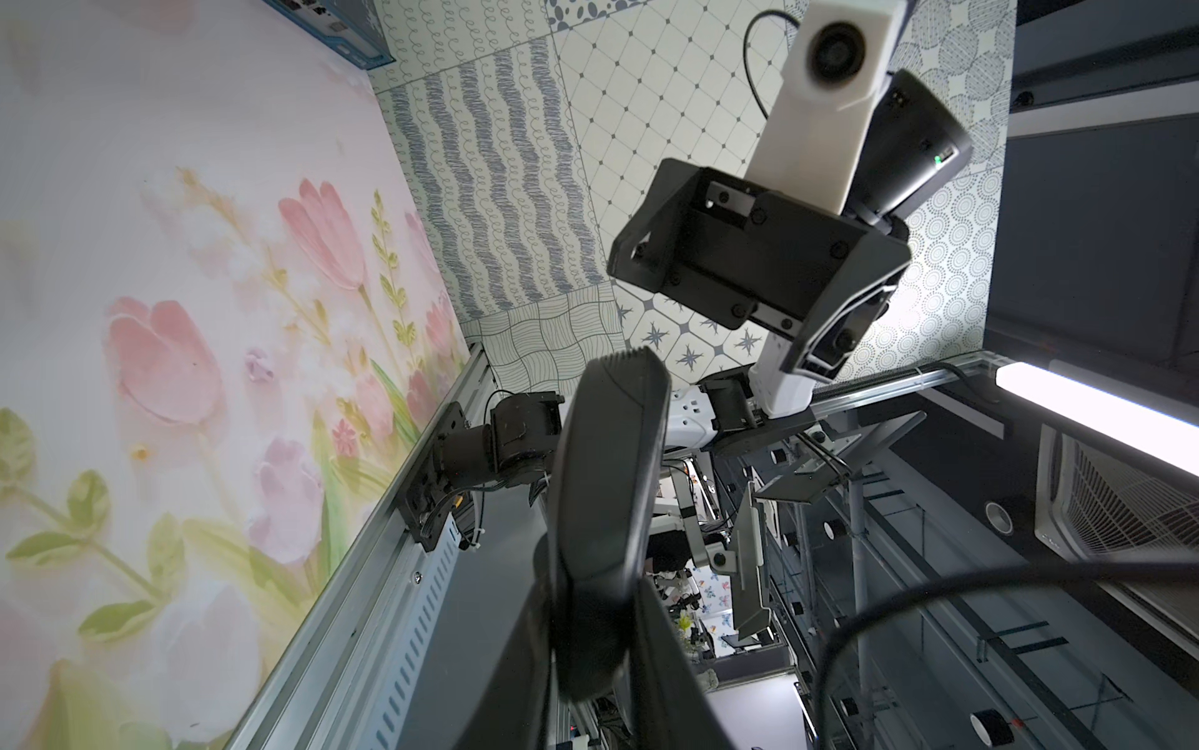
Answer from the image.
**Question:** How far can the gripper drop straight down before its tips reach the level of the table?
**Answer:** 21.7 cm

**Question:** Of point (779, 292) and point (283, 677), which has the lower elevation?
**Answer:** point (283, 677)

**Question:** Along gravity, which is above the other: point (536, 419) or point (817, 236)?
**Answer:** point (817, 236)

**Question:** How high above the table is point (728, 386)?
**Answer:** 36.7 cm

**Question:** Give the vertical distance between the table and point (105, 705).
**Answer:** 0.0 cm

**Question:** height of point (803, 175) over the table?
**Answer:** 34.6 cm

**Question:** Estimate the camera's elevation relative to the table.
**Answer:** 23.4 cm

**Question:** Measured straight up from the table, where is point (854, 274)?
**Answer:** 33.8 cm

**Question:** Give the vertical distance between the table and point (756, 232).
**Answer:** 32.2 cm

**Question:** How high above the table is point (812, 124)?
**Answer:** 34.7 cm

